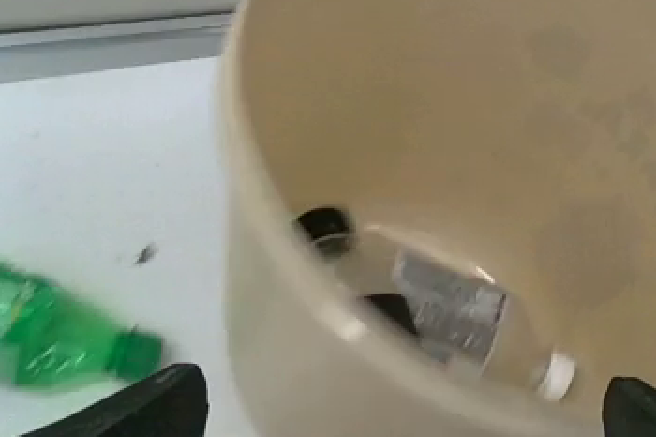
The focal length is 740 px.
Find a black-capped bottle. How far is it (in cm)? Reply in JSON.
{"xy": [325, 229], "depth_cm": 40.7}
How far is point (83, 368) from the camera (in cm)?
39.0
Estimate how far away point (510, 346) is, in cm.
47.5
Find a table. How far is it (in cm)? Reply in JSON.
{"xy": [19, 173], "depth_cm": 44.7}
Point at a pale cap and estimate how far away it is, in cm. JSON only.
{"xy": [555, 377], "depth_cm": 43.9}
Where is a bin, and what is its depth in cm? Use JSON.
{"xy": [638, 113], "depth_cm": 37.5}
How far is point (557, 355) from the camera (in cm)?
45.4
